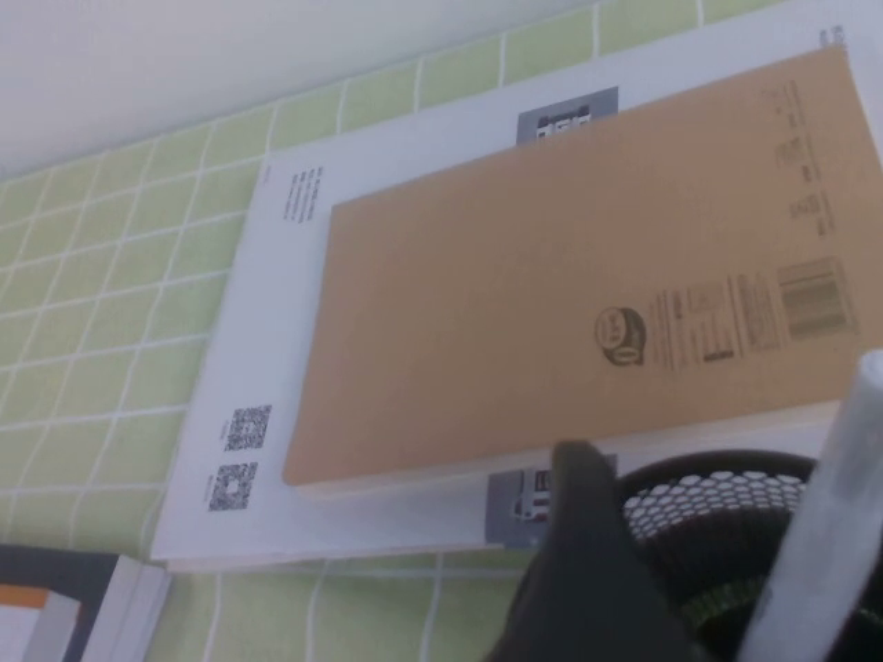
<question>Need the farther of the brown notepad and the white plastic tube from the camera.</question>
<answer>The brown notepad.</answer>
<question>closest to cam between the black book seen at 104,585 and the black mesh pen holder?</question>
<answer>The black mesh pen holder.</answer>
